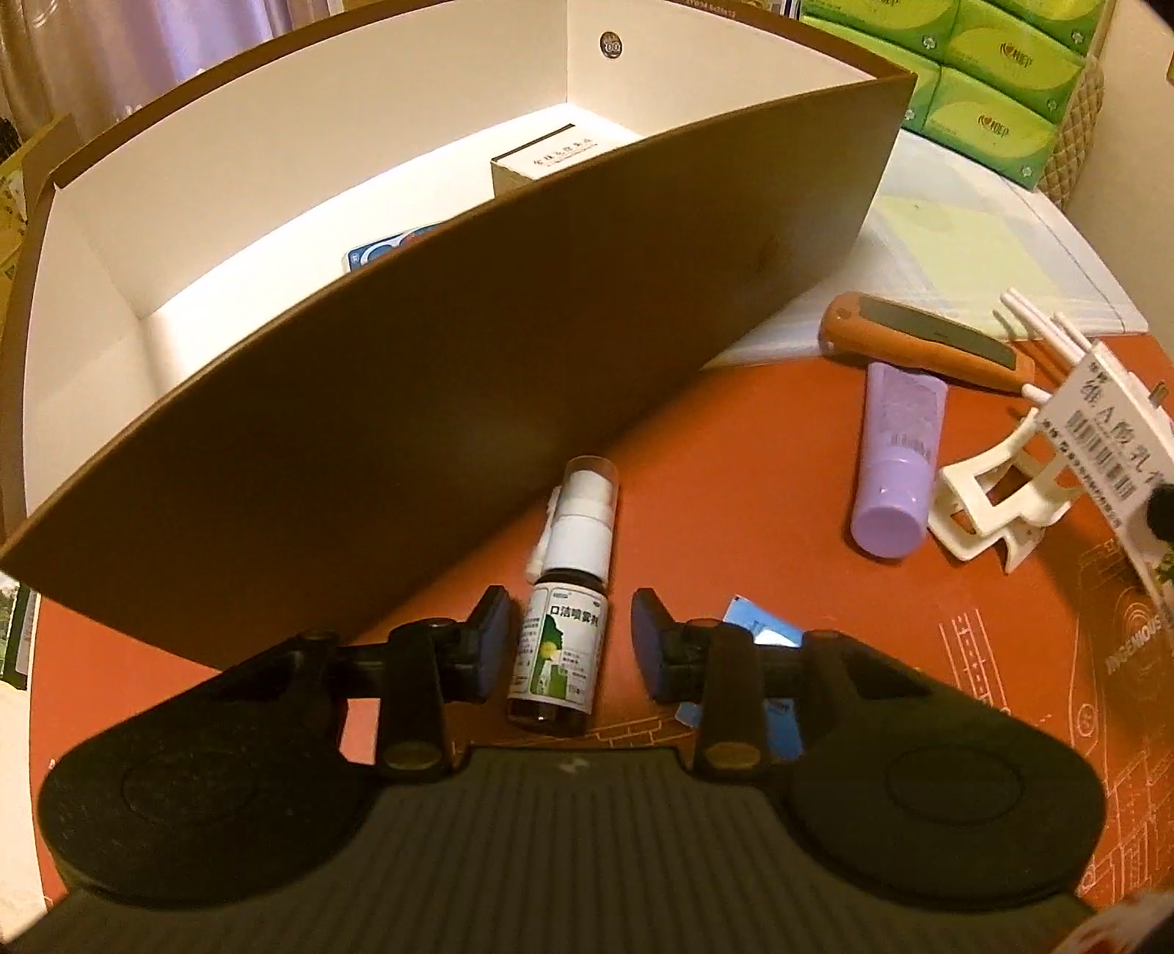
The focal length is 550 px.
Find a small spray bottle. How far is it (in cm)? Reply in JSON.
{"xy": [560, 643], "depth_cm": 14.2}
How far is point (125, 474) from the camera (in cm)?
6.6
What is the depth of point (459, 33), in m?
0.251
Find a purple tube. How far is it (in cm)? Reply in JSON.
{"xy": [902, 402], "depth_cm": 19.6}
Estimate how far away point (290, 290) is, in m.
0.247
